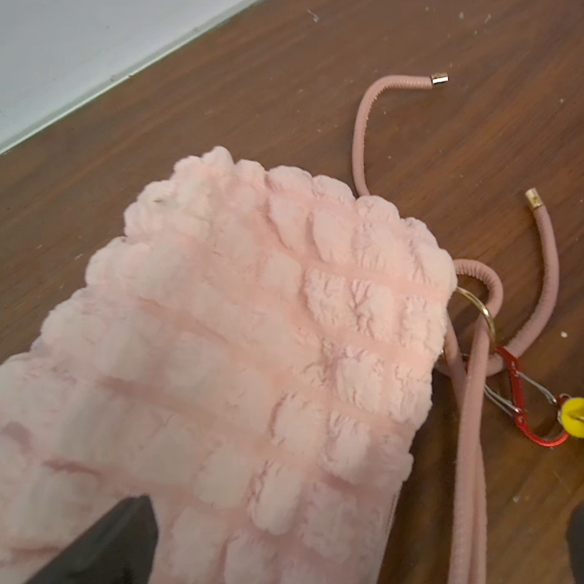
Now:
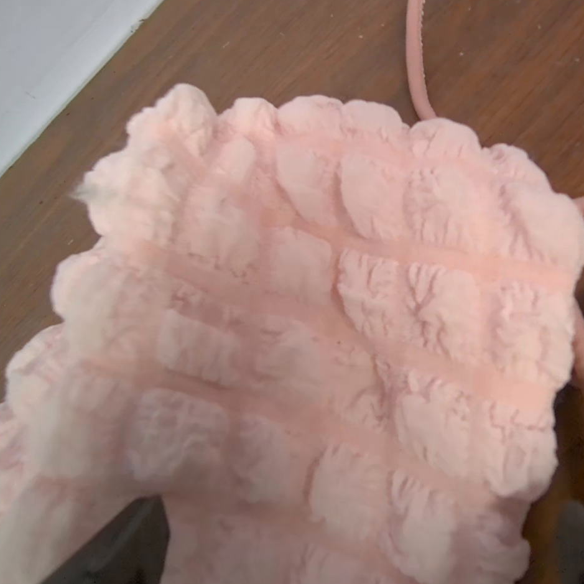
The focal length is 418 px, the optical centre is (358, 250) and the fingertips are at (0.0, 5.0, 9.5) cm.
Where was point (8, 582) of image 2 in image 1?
[66, 451]
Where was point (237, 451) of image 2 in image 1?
[230, 386]
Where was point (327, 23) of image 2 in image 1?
[294, 115]
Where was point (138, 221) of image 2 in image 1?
[190, 225]
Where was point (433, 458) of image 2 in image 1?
[359, 399]
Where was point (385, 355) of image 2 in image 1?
[330, 338]
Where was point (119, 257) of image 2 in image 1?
[176, 244]
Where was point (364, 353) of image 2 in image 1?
[315, 337]
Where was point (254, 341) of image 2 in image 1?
[247, 316]
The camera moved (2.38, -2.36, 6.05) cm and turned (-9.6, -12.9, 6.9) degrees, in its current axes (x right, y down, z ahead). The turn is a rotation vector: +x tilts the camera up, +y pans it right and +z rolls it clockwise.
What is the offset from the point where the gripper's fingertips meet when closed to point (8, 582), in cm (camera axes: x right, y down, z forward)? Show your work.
In image 1: (66, 451)
Lens distortion: small
Corrected for the turn = (66, 451) rotated by (9.6, 12.9, -6.9) degrees = (219, 377)
Shift in x = 219 - 8 = 211 px
Pixels from centre = 219 - 358 = -139 px
Depth = (focal length * move right - pixels from centre * move ahead) / shift = (418 * 2.38 - (-139) * 6.05) / 211 = (994.84 - (-840.95)) / 211 = 1835.79 / 211 = 8.7 cm
Right of the camera ≈ -7.4 cm
Down from the camera ≈ 6.5 cm
From the fingertips = (right, down, depth) - fingertips = (-7.4, 6.5, 8.7) - (0.0, 5.0, 9.5) = (-7.4, 1.5, -0.8) cm
Between the fingers? no
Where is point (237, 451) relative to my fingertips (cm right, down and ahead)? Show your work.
In image 1: (230, 386)
Lens distortion: small
Corrected for the turn = (230, 386) rotated by (9.6, 12.9, -6.9) degrees = (343, 316)
Shift in y = 316 - 451 = -135 px
Pixels from centre = 316 - 250 = 66 px
Depth = (focal length * move down - pixels from centre * move ahead) / shift = (418 * (-2.36) - 66 * 6.05) / (-135) = (-986.48 - 399.3) / (-135) = -1385.78 / (-135) = 10.3 cm
Right of the camera ≈ -3.0 cm
Down from the camera ≈ 4.6 cm
From the fingertips = (right, down, depth) - fingertips = (-3.0, 4.6, 10.3) - (0.0, 5.0, 9.5) = (-3.0, -0.4, 0.8) cm
Between the fingers? maybe
